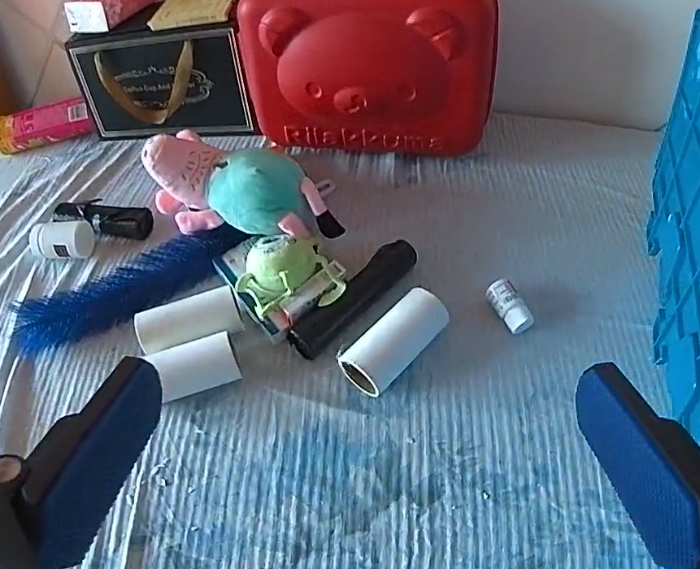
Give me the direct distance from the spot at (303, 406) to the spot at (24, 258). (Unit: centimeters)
Close to 42.8 cm.
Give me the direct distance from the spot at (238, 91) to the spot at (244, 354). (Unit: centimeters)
Close to 36.0 cm.
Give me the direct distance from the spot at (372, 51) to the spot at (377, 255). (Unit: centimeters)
Close to 21.6 cm.
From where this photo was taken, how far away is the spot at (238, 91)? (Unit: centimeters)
The camera is 62.3 cm from the spot at (238, 91).
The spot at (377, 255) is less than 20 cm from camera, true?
no
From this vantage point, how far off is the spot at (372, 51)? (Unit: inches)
I'd say 19.2 in.
